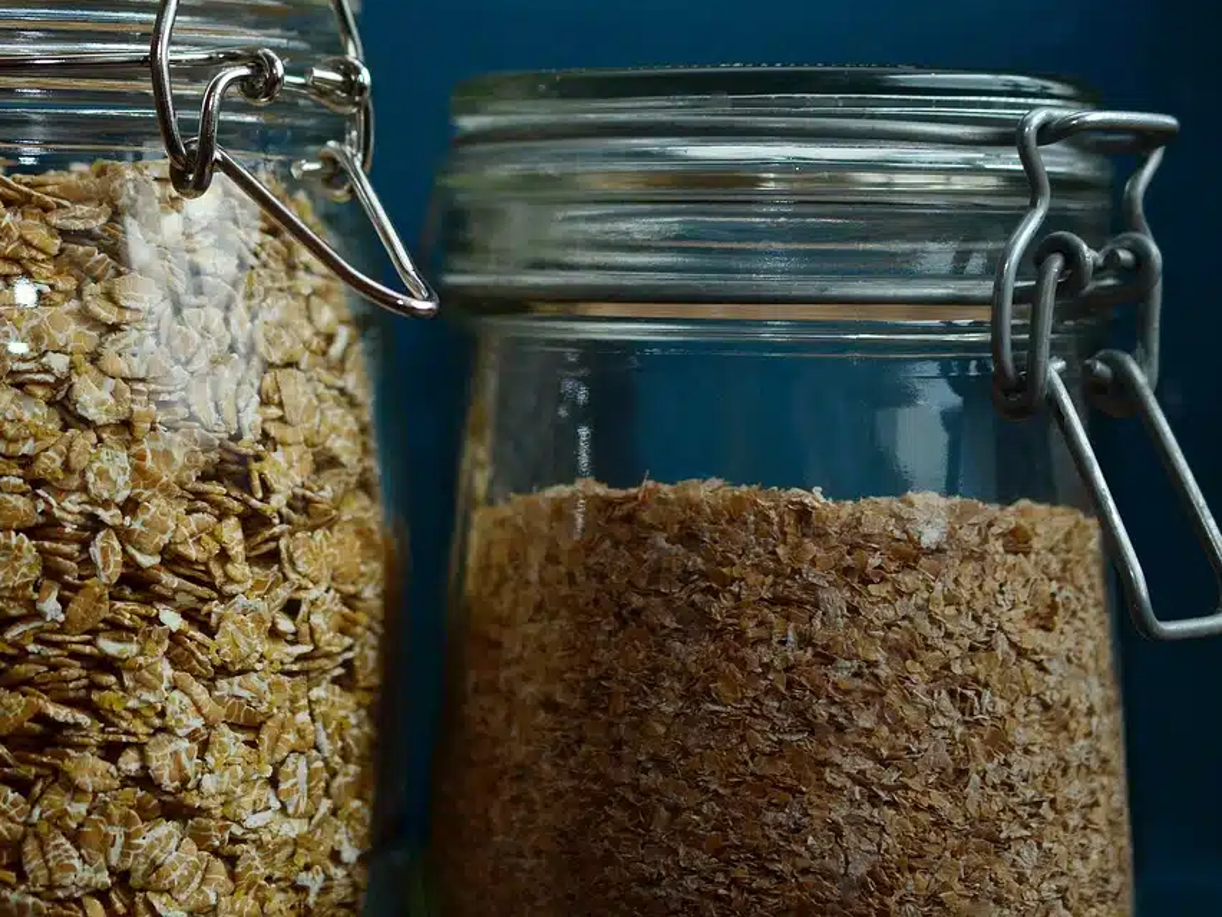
Operator: checking depth order, the glass jar lid seen at x=831, y=228 or point x=442, y=7 nearer the camera? Format: JSON
Robot: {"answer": "glass jar lid seen at x=831, y=228"}
Operator: How far back from the lens is the metal wire clasp seen at x=1102, y=369 (centimeters)? A rough figure will do. Format: JSON
Robot: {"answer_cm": 42}
Operator: Can you estimate how far the glass jar lid seen at x=831, y=228 is from the metal wire clasp seen at x=1102, y=369 (centimeters)? A rough figure will do. Format: JSON
Robot: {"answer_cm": 5}
Operator: how far point x=442, y=7 from point x=859, y=112
[centimeters] A rough figure will do. Format: JSON
Robot: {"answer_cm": 13}
Operator: Find the real distance, not the image one, between point x=980, y=221 and point x=951, y=276. [centimeters] A rough figure will do. Format: JSON
Robot: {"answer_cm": 1}
